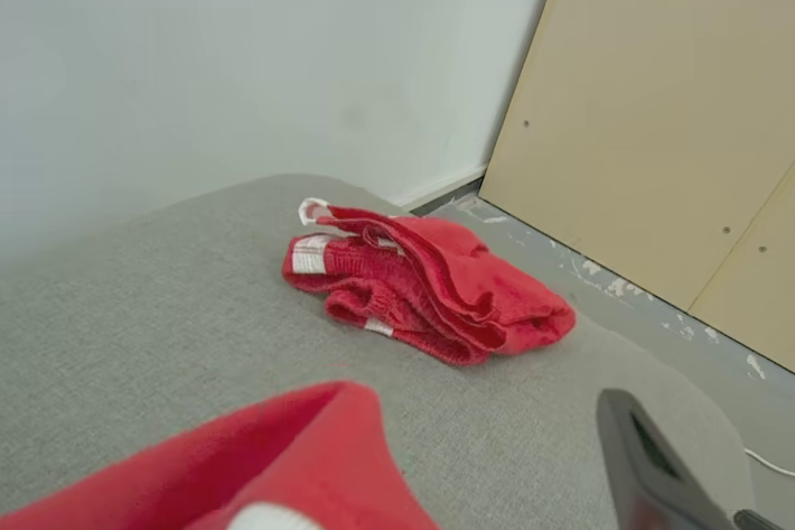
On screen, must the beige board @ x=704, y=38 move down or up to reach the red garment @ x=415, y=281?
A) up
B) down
B
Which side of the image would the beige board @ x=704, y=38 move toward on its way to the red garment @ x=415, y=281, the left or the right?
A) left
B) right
A
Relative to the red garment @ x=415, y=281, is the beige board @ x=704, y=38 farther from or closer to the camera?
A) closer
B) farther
B
